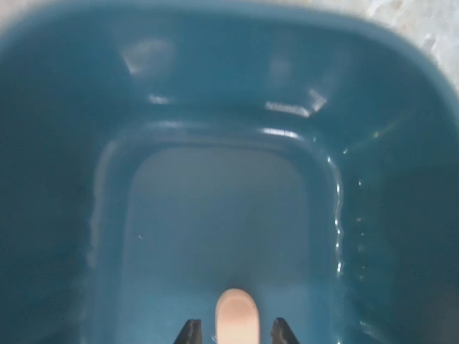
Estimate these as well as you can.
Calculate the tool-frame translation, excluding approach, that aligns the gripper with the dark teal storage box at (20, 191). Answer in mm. left by 80 millimetres, up by 51 millimetres
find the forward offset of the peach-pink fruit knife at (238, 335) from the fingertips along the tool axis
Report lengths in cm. 1.1 centimetres
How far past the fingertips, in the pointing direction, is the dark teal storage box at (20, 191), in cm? 1.4 centimetres
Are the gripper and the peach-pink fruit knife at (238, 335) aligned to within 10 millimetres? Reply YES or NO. NO
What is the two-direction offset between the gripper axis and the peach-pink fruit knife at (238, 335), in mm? right by 1 millimetre, down by 21 millimetres
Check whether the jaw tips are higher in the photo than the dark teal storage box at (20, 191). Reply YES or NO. NO
